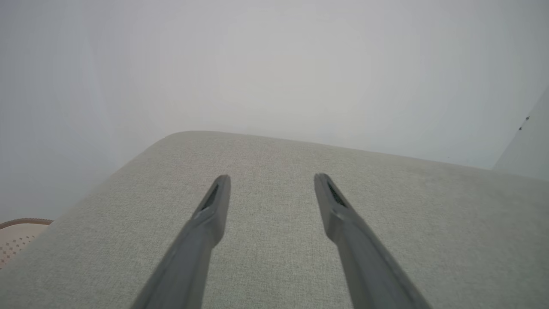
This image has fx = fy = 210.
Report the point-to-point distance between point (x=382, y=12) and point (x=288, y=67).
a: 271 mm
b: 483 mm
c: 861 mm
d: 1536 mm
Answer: a: 271 mm
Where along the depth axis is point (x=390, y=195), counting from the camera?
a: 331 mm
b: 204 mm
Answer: a: 331 mm
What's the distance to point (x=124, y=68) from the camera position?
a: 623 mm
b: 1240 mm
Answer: a: 623 mm
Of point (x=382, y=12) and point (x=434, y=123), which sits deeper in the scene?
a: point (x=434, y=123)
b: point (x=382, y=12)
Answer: a: point (x=434, y=123)
